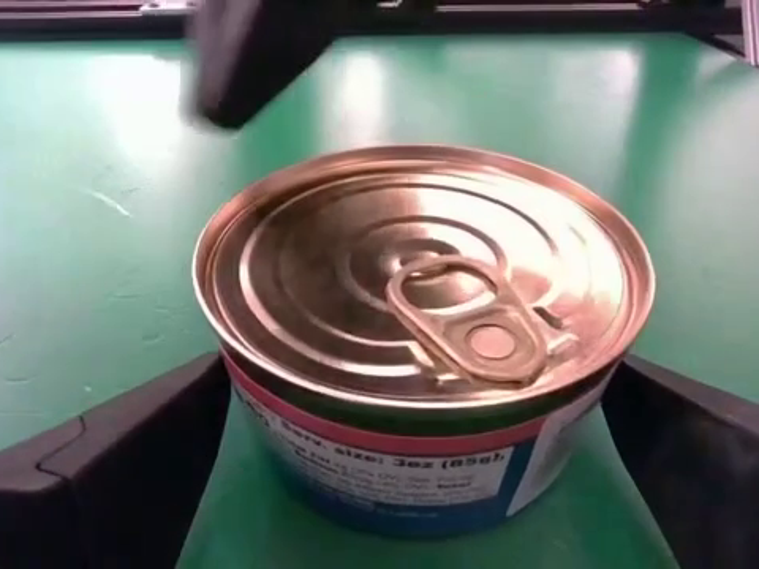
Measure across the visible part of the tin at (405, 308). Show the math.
Physical size ≈ 8.4 cm
Opposite edges: (299, 494), (494, 154)
Size in pixels = √((494 − 299)² + (494 − 154)²) = 392 px
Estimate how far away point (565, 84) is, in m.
0.32
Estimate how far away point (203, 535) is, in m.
0.10
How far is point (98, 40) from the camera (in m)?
0.42
